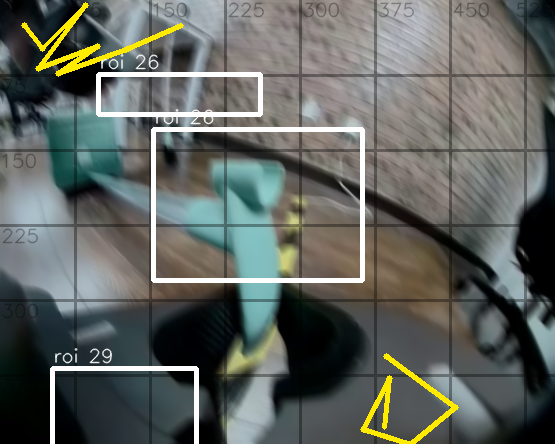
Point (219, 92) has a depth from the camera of 746 millimetres.
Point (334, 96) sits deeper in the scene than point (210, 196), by 224 millimetres.
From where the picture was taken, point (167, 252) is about 240 millimetres away.
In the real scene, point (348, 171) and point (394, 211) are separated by 404 millimetres, point to point.
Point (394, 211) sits 871 millimetres from the camera.
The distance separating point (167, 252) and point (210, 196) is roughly 237 millimetres.
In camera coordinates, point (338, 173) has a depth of 856 millimetres.
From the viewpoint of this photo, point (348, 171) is 839 millimetres away.
